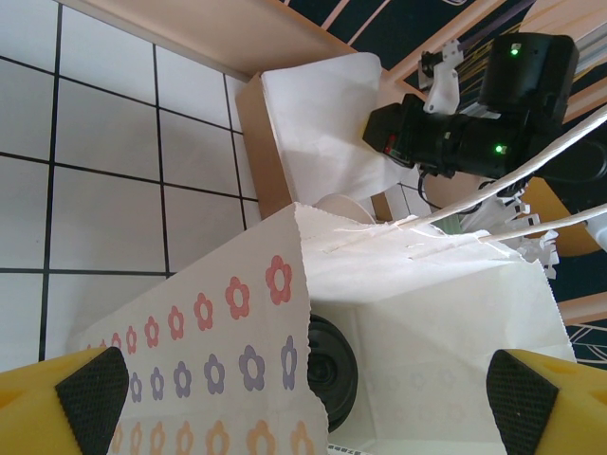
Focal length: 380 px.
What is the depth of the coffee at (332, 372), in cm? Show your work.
True size ~ 7.7 cm
Endpoints: (332, 324), (332, 430)
Size in pixels = 430 - 324 = 106 px
Depth = focal length * true size / size in pixels = 380 * 7.7 / 106 = 27.6 cm
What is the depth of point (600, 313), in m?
0.635
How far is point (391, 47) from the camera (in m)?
0.600
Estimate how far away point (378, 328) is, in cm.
32.7
